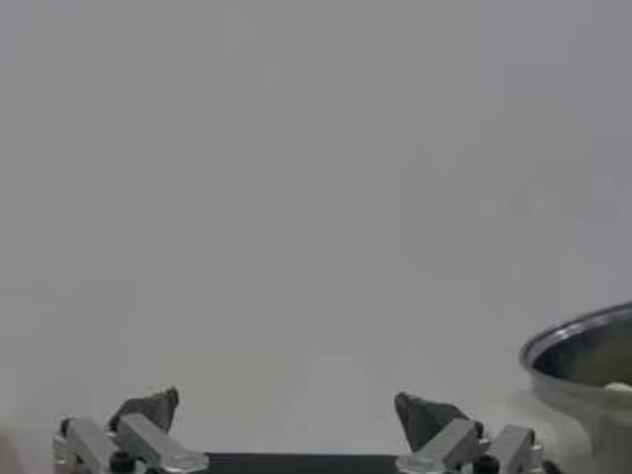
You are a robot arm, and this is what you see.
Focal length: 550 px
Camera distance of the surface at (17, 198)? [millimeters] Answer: Approximately 720 millimeters.
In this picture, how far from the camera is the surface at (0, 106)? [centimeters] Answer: Approximately 72.7 centimeters.
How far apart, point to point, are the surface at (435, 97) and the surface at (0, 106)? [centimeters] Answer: Approximately 57.3 centimeters.
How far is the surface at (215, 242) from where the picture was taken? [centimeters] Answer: Approximately 70.3 centimeters.
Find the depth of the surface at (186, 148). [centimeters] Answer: Approximately 71.0 centimeters.
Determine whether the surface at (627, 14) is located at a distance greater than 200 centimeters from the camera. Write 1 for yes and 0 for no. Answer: 0
